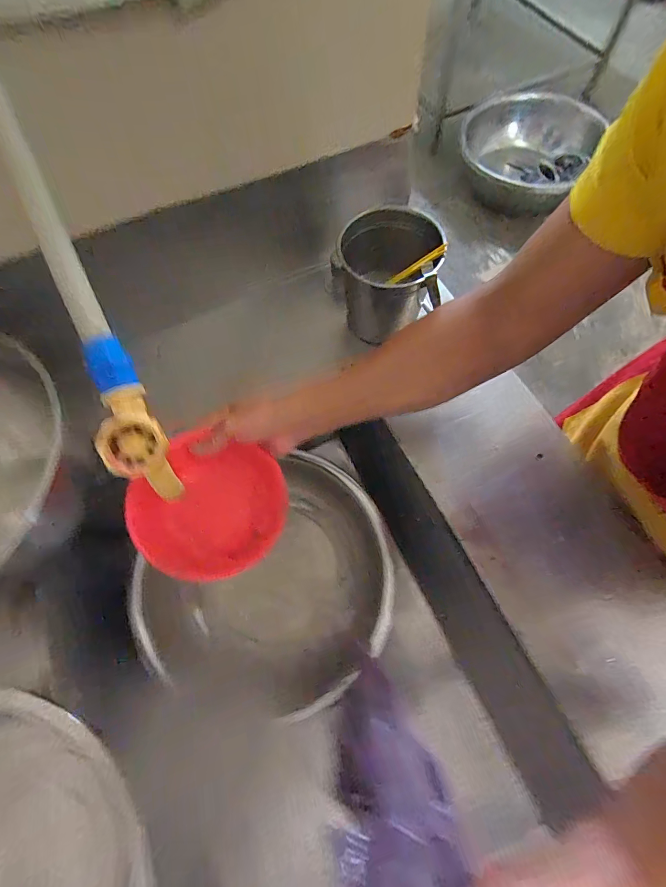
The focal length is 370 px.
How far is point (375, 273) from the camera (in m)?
0.472
